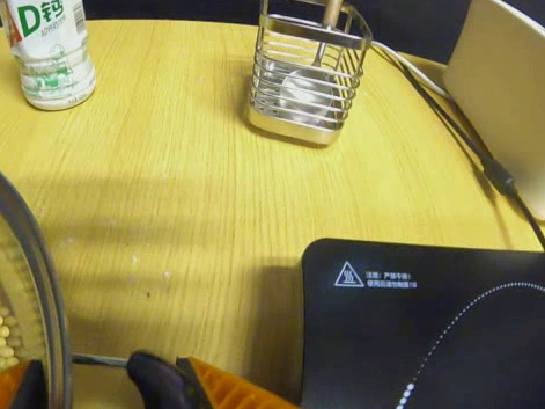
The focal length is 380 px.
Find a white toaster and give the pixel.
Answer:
[537,106]

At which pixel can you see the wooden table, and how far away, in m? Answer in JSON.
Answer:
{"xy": [196, 175], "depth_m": 0.243}

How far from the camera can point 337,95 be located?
261 mm

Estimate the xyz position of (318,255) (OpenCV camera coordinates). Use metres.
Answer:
(0.022, 0.025, 0.165)

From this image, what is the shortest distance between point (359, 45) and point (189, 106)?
0.153 meters

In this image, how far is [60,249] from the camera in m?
0.181

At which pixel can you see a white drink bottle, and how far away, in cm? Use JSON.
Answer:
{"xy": [42, 7], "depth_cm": 18.3}

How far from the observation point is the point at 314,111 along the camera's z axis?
0.893 feet

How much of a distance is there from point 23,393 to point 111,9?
591 millimetres

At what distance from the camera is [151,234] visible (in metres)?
0.204

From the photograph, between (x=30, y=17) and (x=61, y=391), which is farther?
(x=30, y=17)

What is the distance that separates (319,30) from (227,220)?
149mm

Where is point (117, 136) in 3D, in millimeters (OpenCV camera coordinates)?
(-112, -59, 252)

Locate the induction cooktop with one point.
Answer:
(450, 337)

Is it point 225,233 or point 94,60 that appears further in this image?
point 94,60

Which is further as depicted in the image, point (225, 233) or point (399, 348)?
point (225, 233)

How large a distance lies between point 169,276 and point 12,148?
165 mm

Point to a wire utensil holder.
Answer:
(306, 65)

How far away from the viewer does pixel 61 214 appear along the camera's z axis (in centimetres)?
19.6

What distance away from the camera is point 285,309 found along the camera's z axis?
0.196m

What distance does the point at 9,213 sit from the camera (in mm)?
108

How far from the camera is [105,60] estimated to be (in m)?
0.322
